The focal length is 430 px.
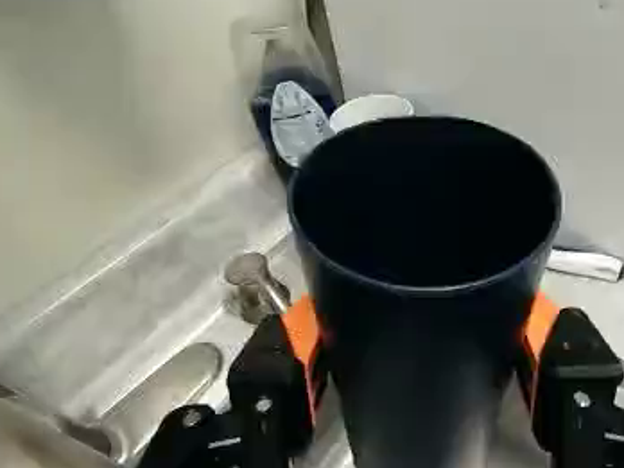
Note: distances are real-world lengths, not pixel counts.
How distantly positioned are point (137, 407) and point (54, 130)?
0.810 feet

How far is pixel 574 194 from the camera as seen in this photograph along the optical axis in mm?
370

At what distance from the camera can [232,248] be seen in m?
0.537

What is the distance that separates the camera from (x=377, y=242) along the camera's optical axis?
165mm

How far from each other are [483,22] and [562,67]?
7.8 cm

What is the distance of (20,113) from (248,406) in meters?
0.350

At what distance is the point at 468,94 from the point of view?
15.44 inches

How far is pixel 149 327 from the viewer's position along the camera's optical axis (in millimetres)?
495

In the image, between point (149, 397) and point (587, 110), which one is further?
point (149, 397)

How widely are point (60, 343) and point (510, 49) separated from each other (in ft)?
1.550

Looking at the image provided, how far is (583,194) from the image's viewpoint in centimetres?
36.3

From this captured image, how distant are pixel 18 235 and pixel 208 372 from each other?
192 millimetres

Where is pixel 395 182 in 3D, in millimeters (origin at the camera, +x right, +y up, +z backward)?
(30, 19, -152)

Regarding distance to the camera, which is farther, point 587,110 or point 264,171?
point 264,171

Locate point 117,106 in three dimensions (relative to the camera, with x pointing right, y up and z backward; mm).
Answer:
(-166, 113, -426)

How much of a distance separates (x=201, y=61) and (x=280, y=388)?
0.406m

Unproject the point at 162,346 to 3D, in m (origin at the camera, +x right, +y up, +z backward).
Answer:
(-0.144, -0.113, -0.486)

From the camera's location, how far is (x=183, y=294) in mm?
512

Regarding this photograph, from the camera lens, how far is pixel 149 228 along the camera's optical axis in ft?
1.563

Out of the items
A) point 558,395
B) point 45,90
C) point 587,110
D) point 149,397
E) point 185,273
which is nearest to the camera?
point 558,395

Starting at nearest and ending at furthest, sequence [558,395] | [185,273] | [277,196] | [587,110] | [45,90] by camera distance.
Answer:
[558,395]
[587,110]
[45,90]
[185,273]
[277,196]

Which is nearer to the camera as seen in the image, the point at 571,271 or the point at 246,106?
the point at 571,271

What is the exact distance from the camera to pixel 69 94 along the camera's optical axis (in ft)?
1.305
